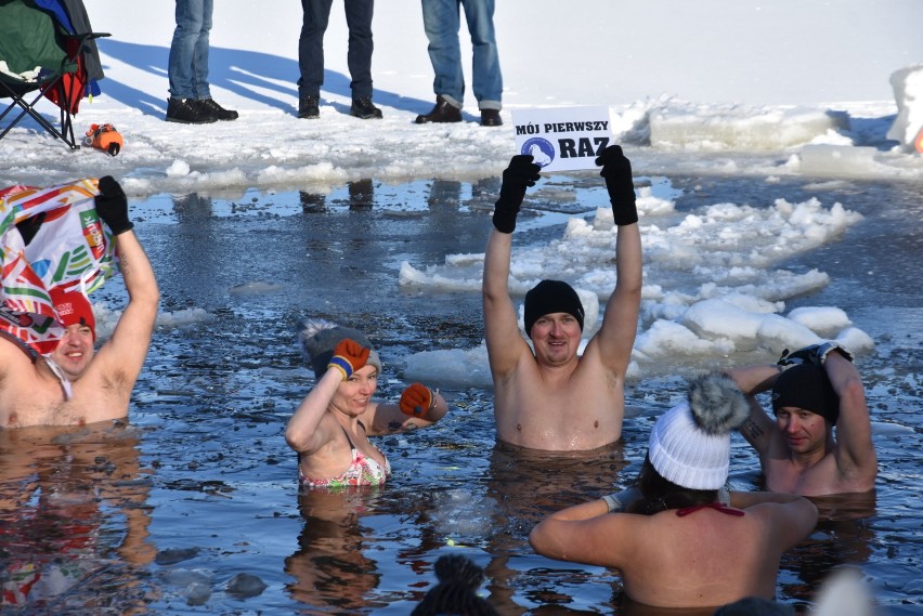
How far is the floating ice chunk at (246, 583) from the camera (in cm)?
789.8
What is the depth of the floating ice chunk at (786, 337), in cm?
1289.1
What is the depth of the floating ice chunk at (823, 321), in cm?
1337.5
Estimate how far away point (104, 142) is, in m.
23.234
